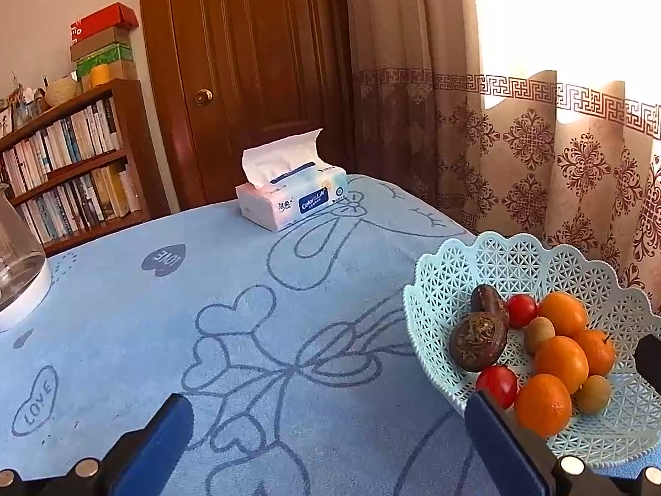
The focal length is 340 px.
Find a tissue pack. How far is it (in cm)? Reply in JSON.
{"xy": [309, 188], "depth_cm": 41.6}
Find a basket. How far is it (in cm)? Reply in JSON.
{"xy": [518, 263], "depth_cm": 26.6}
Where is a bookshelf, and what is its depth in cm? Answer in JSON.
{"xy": [134, 151], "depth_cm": 99.6}
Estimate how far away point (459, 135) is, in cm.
90.8
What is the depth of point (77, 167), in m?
0.95
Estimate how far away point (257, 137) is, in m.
1.25
